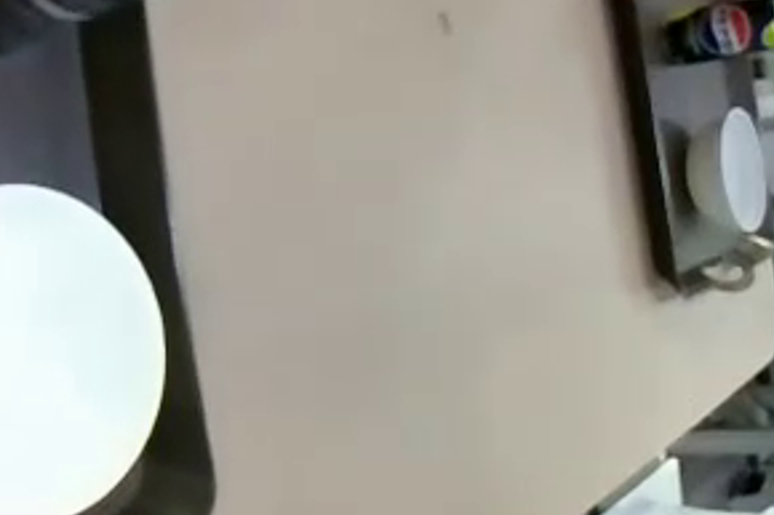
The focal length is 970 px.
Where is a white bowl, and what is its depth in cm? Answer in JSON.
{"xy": [724, 156], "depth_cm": 83.9}
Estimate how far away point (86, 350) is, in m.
0.32
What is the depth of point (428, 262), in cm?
56.9
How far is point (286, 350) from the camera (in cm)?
47.1
